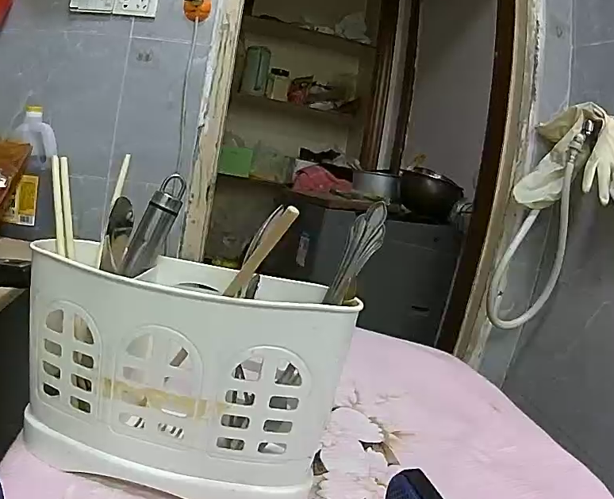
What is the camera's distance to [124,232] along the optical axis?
235 millimetres

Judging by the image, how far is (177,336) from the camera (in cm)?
22.5

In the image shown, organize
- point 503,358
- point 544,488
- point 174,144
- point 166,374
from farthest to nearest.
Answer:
point 503,358
point 174,144
point 544,488
point 166,374

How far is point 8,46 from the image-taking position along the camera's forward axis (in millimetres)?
792

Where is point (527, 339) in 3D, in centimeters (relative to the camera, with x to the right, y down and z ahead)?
(57.0, 19.8, 113.3)

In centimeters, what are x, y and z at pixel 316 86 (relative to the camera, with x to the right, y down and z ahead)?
(7.8, -79.8, 229.8)

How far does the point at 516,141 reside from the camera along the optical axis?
111.7 centimetres

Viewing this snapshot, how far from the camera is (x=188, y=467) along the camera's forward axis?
9.30 inches

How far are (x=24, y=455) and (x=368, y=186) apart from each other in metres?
1.602

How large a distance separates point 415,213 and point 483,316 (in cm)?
52.8

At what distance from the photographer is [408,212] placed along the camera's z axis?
1589 mm

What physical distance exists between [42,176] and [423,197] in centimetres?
115.5

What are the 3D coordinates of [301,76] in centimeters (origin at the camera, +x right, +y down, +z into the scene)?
(0.9, -84.8, 229.4)

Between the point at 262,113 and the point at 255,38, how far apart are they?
15.15 inches

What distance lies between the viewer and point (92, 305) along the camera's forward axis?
22.7 centimetres

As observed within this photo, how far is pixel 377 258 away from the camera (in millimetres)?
1464

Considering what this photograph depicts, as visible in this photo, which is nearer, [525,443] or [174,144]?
[525,443]

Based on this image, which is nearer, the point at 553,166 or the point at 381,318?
the point at 553,166

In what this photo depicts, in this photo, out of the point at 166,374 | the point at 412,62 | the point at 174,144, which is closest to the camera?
the point at 166,374

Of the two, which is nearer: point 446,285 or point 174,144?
point 174,144

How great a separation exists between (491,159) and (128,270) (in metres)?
1.126

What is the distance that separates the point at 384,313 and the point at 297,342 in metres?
1.305

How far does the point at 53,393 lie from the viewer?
0.242 meters
